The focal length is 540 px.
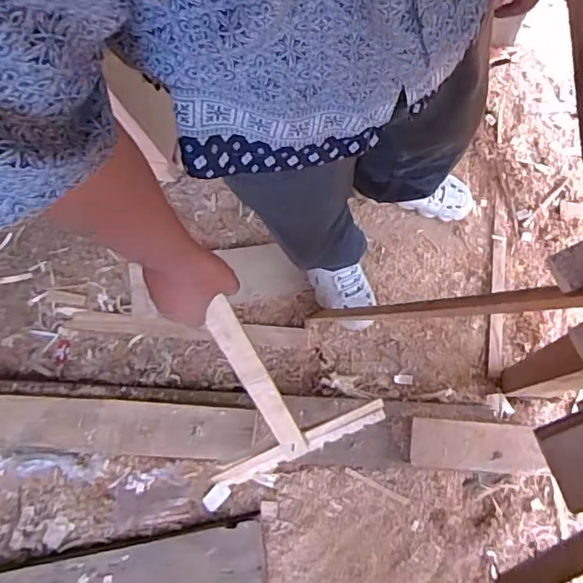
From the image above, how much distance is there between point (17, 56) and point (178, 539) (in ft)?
3.442

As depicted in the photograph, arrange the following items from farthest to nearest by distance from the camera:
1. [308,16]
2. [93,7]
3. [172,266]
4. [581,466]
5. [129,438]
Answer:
[129,438], [172,266], [581,466], [308,16], [93,7]

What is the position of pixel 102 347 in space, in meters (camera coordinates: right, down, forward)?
(-0.396, 0.109, 1.263)

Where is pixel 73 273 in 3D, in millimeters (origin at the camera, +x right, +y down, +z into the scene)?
(-481, -52, 1304)

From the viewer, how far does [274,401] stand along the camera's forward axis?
32.94 inches

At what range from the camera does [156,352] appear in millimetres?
1245

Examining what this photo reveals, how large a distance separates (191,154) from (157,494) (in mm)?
860

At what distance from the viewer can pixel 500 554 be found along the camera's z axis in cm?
114.0

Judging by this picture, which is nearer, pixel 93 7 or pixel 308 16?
pixel 93 7

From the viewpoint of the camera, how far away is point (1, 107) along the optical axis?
0.272m

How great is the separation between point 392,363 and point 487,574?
17.53 inches

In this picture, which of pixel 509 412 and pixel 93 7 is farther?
pixel 509 412

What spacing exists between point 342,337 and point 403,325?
14.2 cm

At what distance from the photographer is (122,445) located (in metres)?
1.129

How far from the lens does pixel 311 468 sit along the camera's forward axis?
1168mm

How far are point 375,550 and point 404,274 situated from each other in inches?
22.33

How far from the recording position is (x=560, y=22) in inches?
49.53

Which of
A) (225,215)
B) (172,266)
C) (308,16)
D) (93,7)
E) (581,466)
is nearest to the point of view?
(93,7)

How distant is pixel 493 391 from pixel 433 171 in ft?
1.643

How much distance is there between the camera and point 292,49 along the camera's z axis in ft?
1.235

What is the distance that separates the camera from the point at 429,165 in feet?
3.090

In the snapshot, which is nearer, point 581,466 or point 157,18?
point 157,18

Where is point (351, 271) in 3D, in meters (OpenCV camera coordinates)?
(0.136, -0.048, 1.189)
